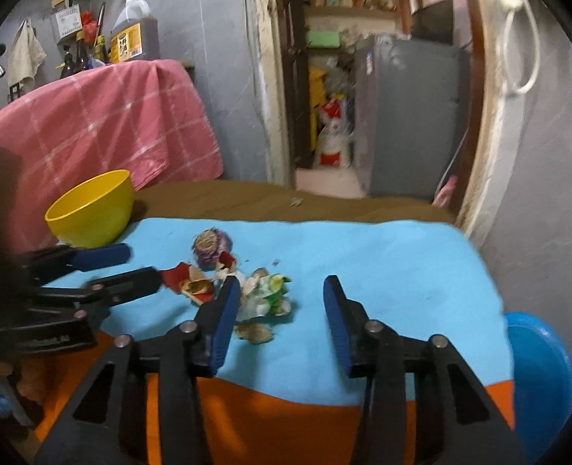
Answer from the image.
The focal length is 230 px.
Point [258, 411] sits 0.089 m from the camera.
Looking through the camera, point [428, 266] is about 0.136 m away.
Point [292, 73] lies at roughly 1.105 m from the camera.
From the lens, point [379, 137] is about 0.870 m away.
